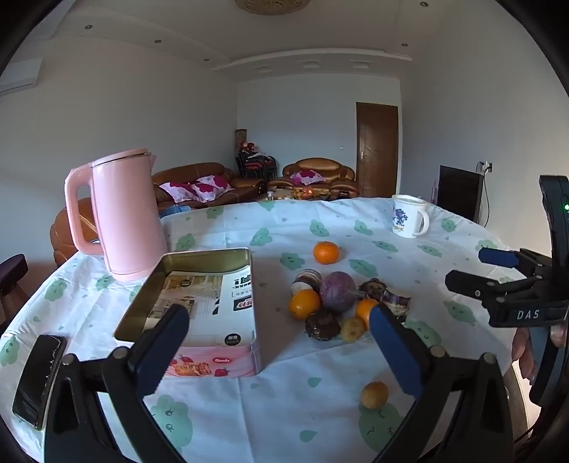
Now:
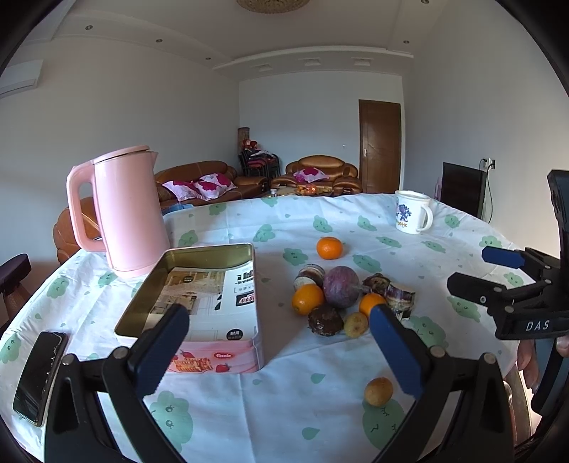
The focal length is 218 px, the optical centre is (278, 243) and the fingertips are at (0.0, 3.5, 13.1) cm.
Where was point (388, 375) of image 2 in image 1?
[385, 378]
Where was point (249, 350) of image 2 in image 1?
[247, 355]
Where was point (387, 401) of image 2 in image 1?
[382, 404]
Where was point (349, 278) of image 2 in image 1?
[345, 284]
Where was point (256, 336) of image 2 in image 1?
[254, 341]
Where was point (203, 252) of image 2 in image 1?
[201, 256]
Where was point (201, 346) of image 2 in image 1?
[200, 351]
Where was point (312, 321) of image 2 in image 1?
[308, 326]
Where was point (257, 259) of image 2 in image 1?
[254, 263]
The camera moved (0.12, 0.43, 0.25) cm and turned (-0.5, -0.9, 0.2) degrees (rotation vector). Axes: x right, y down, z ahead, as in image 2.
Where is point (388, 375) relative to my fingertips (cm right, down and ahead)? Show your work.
Same point in image 1: (385, 378)
Lens distortion: too large to triangulate
Depth by eye ≈ 16.1 cm
Right of the camera ≈ 10.6 cm
Down from the camera ≈ 12.7 cm
Offset = (right, down, depth) - fingertips = (10.6, 12.7, 16.1) - (0.0, 3.5, 13.1) = (10.6, 9.2, 3.0) cm
Between the fingers? no
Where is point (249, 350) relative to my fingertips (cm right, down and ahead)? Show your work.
Same point in image 1: (247, 355)
Lens distortion: too large to triangulate
Depth by eye ≈ 16.8 cm
Right of the camera ≈ -2.4 cm
Down from the camera ≈ 9.1 cm
Offset = (right, down, depth) - fingertips = (-2.4, 9.1, 16.8) - (0.0, 3.5, 13.1) = (-2.4, 5.6, 3.7) cm
Between the fingers? no
